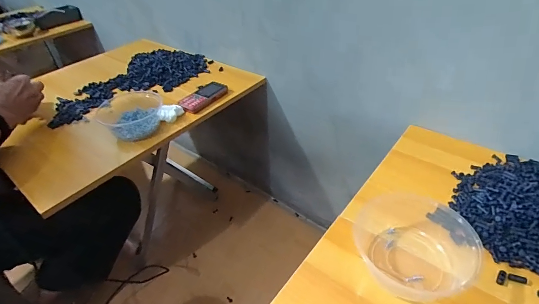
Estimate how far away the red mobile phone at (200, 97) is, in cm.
78.4
